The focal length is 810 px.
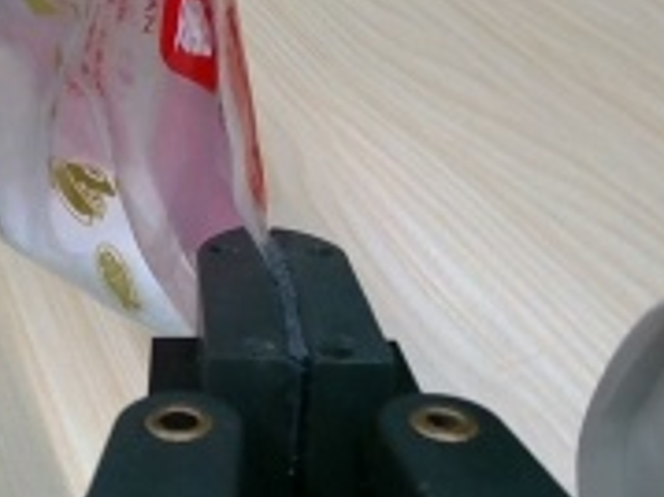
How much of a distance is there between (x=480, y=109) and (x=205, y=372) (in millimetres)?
366

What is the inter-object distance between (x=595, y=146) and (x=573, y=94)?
0.128 ft

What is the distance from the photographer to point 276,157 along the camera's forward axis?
1.341ft

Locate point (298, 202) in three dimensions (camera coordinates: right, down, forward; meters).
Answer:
(-0.017, -0.022, 0.388)

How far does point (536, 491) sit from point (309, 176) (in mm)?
339

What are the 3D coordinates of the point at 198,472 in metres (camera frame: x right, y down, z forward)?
(-0.011, 0.018, 0.065)

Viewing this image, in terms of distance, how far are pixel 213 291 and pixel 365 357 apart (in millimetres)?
21

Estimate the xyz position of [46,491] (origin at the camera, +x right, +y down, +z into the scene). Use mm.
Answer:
(-109, 93, 294)

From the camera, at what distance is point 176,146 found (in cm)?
13.2

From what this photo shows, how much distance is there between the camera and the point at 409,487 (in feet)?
0.222

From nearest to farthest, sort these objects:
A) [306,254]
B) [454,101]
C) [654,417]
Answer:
[306,254]
[654,417]
[454,101]

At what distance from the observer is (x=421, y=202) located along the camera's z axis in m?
0.387

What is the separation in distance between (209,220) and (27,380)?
0.228 meters

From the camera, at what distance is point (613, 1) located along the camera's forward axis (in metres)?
0.483

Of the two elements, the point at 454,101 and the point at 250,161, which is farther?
the point at 454,101

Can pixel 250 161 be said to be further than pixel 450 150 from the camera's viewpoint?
No

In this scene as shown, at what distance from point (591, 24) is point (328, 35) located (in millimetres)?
143

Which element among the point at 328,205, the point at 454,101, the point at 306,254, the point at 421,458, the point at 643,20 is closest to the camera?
the point at 421,458

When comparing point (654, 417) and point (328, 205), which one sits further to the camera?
point (328, 205)

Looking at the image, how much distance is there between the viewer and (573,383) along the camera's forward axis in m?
0.325

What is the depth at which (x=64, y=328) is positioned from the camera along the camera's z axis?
342 millimetres

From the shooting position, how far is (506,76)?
1.454 feet

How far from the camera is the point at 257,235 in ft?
0.387
